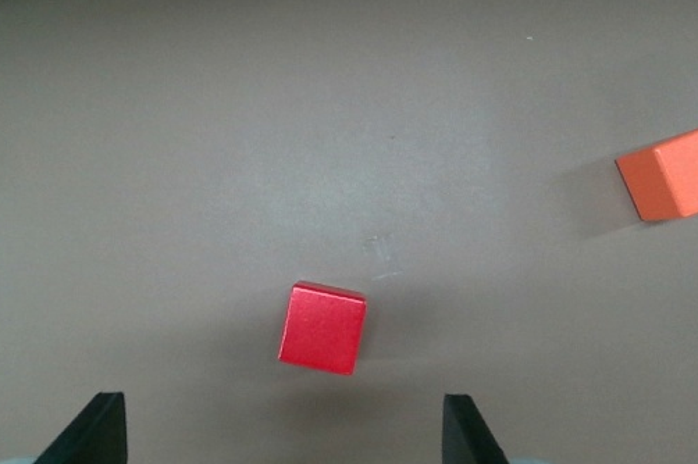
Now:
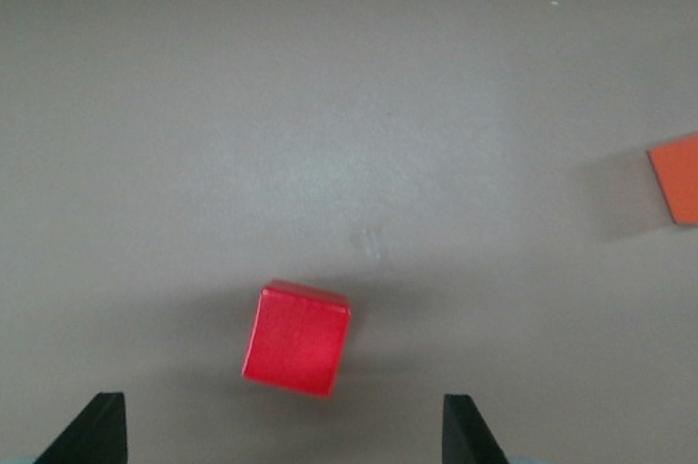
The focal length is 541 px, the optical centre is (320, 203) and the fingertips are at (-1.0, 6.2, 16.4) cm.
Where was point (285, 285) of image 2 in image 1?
[311, 284]
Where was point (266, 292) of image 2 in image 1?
[296, 289]
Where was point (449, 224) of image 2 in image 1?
[448, 228]
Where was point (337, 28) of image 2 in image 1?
[345, 66]
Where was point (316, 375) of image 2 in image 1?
[340, 358]
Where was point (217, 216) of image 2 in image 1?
[250, 228]
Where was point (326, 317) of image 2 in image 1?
[346, 308]
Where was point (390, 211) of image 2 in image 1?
[396, 219]
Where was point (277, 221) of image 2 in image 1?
[301, 231]
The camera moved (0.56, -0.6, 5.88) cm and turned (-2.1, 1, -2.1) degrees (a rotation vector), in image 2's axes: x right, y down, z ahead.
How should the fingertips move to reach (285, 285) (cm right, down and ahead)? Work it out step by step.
In image 1: (311, 284)
Lens distortion: small
Corrected for the turn = (311, 284) rotated by (2.1, -1, 2.1) degrees = (299, 263)
Parallax in y = 263 − 285 = -22 px
Pixels from centre = 263 − 203 = 60 px
Depth = (focal length × move down − pixels from centre × move ahead) / parallax = (541 × (-0.6) − 60 × 5.88) / (-22) = (-324.6 − 352.8) / (-22) = -677.4 / (-22) = 30.8 cm
Right of the camera = (x − centre x) × depth / focal length = (285 − 320) × 30.8 / 541 = -2.0 cm
Down from the camera = (y − centre y) × depth / focal length = (285 − 203) × 30.8 / 541 = 4.7 cm
From the fingertips = (right, down, depth) − fingertips = (-2.0, 4.7, 30.8) − (-1.0, 6.2, 16.4) = (-1.0, -1.5, 14.4) cm
Would closing now pinch that exact spot? no
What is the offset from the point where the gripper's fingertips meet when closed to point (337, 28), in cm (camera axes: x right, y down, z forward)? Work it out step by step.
In image 1: (345, 66)
Lens distortion: small
Corrected for the turn = (345, 66) rotated by (2.1, -1, 2.1) degrees = (341, 46)
Parallax in y = 46 − 28 = 18 px
Pixels from centre = 46 − 203 = -157 px
Depth = (focal length × move down − pixels from centre × move ahead) / parallax = (541 × (-0.6) − (-157) × 5.88) / 18 = (-324.6 − (-923.16)) / 18 = 598.56 / 18 = 33.3 cm
Right of the camera = (x − centre x) × depth / focal length = (337 − 320) × 33.3 / 541 = 1.0 cm
Down from the camera = (y − centre y) × depth / focal length = (28 − 203) × 33.3 / 541 = -10.8 cm
From the fingertips = (right, down, depth) − fingertips = (1.0, -10.8, 33.3) − (-1.0, 6.2, 16.4) = (2.0, -17.0, 16.9) cm
Would closing now pinch that exact spot? no
